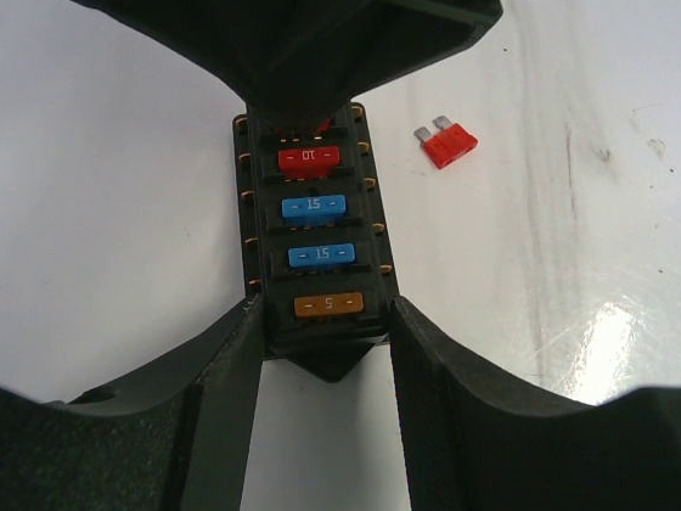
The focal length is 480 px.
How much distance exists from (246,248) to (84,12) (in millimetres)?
136

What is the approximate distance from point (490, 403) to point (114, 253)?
14.5 cm

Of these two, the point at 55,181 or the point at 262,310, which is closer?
the point at 262,310

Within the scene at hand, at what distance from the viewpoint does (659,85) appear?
0.672ft

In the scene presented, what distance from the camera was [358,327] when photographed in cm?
14.1

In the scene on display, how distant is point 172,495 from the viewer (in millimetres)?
69

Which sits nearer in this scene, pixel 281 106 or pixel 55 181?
pixel 281 106

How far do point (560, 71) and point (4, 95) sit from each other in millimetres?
231

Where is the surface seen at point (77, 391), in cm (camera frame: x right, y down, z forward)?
(-8.7, 4.5, 15.4)

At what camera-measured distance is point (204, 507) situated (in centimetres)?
8.3

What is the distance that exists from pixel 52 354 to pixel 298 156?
0.347ft

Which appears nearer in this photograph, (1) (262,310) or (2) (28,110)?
(1) (262,310)

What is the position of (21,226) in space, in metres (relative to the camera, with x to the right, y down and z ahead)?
(-0.117, -0.010, 0.169)

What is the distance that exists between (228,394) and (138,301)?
0.084 m

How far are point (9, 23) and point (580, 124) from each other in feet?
0.802

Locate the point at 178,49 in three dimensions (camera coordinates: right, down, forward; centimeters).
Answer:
(-3.1, -3.9, 8.7)

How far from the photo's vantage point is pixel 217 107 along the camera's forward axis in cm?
18.9

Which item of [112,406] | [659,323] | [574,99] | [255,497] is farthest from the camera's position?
[574,99]

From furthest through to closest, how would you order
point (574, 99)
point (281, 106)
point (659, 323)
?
point (574, 99), point (659, 323), point (281, 106)

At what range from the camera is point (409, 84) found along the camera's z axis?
0.197m

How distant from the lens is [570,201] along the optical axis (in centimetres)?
18.5

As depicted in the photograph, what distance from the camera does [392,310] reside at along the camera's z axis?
14.1cm

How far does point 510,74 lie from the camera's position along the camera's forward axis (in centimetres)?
20.2
